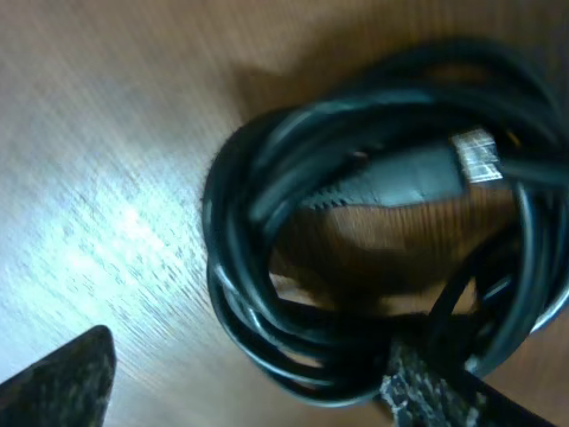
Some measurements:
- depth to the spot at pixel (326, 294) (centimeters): 16
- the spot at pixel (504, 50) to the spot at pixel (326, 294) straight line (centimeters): 10
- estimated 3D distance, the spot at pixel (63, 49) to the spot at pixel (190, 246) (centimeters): 7
